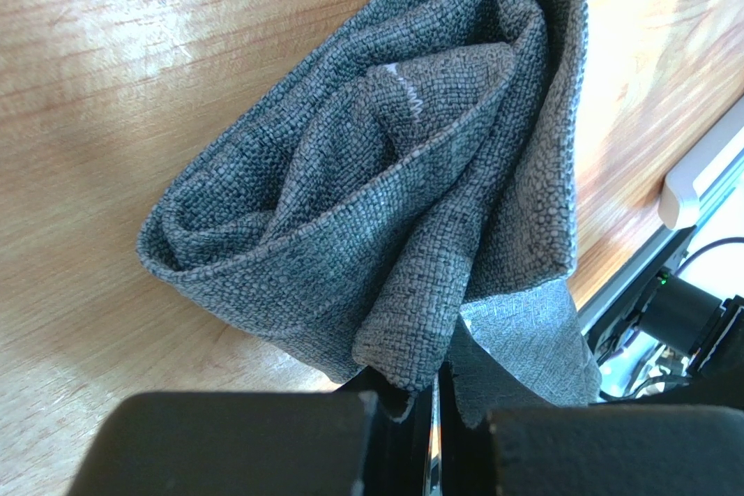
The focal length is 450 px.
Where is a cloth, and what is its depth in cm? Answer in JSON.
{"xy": [372, 208], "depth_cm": 8.9}
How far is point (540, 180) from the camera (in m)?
0.10
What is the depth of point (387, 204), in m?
0.09
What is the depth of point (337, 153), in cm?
8.9
